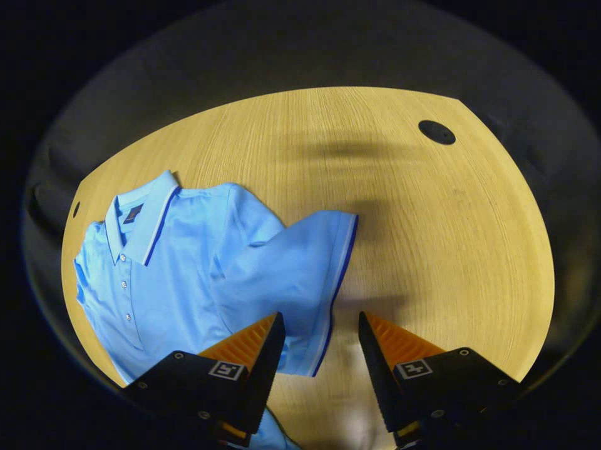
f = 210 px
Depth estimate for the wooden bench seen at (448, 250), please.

145 millimeters

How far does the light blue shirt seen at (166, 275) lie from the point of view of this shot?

168 millimeters

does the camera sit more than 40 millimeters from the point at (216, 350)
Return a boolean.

True

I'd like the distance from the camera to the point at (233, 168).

205 millimeters

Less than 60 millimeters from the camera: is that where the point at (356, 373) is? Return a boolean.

False

